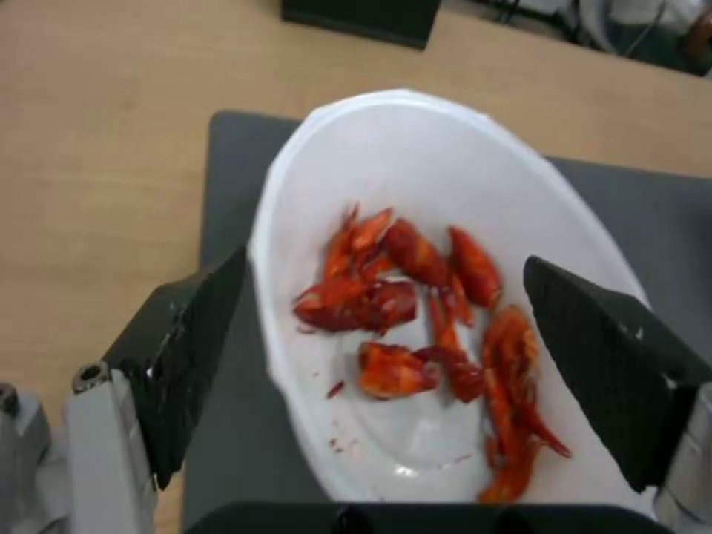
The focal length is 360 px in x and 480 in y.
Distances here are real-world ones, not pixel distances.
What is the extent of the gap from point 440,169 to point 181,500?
0.25m

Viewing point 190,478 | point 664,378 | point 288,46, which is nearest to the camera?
point 664,378

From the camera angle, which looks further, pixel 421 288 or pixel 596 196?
pixel 596 196

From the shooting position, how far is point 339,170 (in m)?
0.28

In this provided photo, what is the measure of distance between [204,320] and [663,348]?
114 millimetres

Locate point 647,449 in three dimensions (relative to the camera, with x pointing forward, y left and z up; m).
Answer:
(0.079, -0.065, -0.030)

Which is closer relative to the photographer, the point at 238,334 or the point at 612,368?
the point at 612,368

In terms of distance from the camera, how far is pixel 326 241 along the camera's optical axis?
0.30 metres

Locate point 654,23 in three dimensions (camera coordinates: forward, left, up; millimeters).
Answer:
(1505, -1263, 786)

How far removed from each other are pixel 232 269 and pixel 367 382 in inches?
6.13

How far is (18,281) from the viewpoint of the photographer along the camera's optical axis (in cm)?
23.8

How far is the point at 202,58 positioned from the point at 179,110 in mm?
79

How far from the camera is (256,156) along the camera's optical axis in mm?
353

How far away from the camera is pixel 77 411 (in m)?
0.07

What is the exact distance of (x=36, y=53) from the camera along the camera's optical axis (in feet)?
1.10

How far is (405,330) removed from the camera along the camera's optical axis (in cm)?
29.7

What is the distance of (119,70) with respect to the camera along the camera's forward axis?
35.8cm

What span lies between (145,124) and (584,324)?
1.209ft

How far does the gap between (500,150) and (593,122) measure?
0.45 m

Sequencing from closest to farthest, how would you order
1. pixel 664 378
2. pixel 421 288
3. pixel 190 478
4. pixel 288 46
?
1. pixel 664 378
2. pixel 190 478
3. pixel 421 288
4. pixel 288 46

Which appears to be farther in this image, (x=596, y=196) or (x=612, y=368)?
(x=596, y=196)

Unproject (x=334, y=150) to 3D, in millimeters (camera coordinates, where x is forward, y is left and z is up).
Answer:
(268, 16, 67)

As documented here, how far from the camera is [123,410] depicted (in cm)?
7.1
